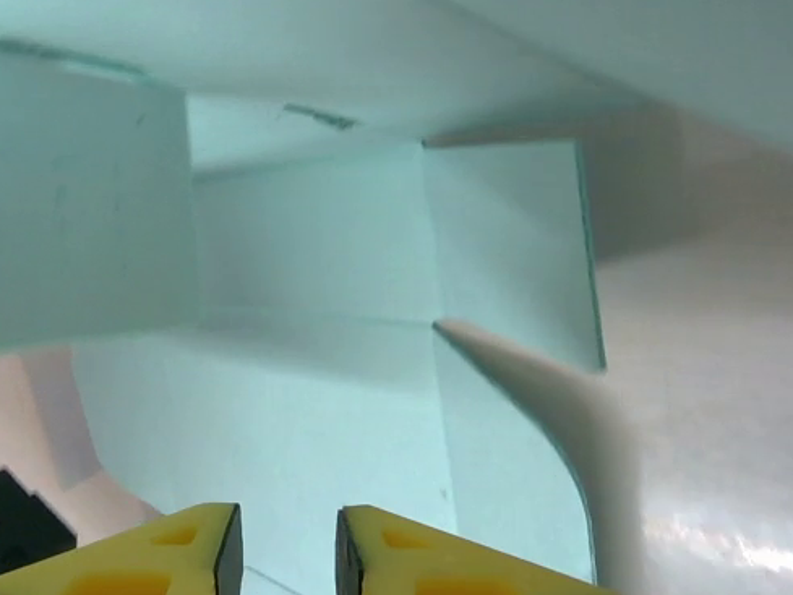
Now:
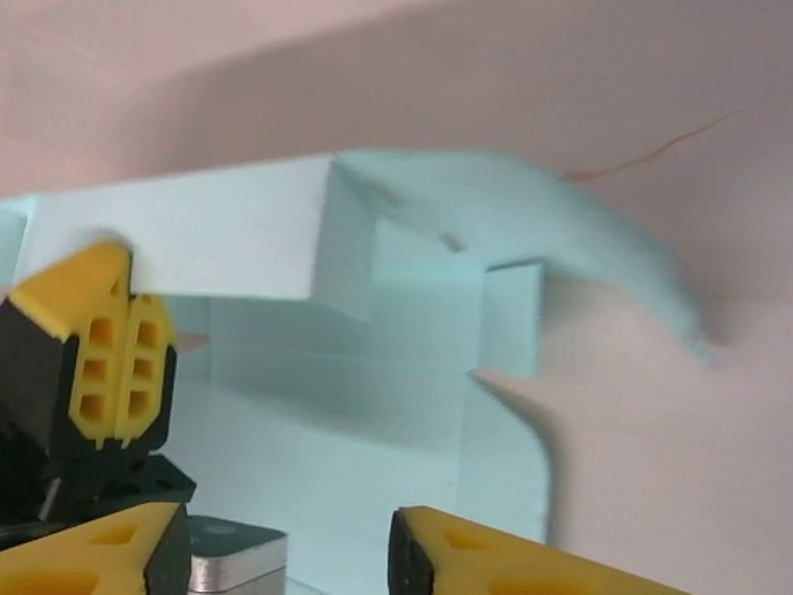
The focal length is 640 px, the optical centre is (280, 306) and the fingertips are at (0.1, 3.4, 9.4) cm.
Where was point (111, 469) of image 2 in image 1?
out of view
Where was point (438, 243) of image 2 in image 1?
[304, 118]
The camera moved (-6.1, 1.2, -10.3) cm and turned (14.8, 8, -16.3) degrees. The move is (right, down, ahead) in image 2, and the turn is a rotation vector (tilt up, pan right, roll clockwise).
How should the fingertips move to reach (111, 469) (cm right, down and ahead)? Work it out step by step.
Same point in image 1: out of view, so can't triangulate
Depth by eye ≈ 20.8 cm
Right of the camera = (x - centre x) · depth / focal length = (111 - 280) · 20.8 / 640 = -5.5 cm
Down from the camera = (y - centre y) · depth / focal length = (469 - 306) · 20.8 / 640 = 5.3 cm
Offset = (right, down, depth) - fingertips = (-5.5, 5.3, 20.8) - (0.1, 3.4, 9.4) = (-5.6, 1.9, 11.4) cm
Between the fingers? no
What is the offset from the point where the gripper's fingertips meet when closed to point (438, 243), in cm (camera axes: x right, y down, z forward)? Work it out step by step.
Same point in image 1: (304, 118)
Lens distortion: small
Corrected for the turn = (304, 118) rotated by (-14.8, -8, 16.3) degrees = (243, 288)
Shift in x = 243 - 438 = -195 px
Pixels from centre = 243 - 280 = -37 px
Depth = (focal length · move right - pixels from centre · move ahead) / shift = (640 · (-6.1) - (-37) · (-10.3)) / (-195) = (-3904 - 381.1) / (-195) = -4285.1 / (-195) = 22.0 cm
Right of the camera = (x - centre x) · depth / focal length = (438 - 280) · 22.0 / 640 = 5.4 cm
Down from the camera = (y - centre y) · depth / focal length = (243 - 306) · 22.0 / 640 = -2.2 cm
Offset = (right, down, depth) - fingertips = (5.4, -2.2, 22.0) - (0.1, 3.4, 9.4) = (5.3, -5.6, 12.6) cm
Between the fingers? no
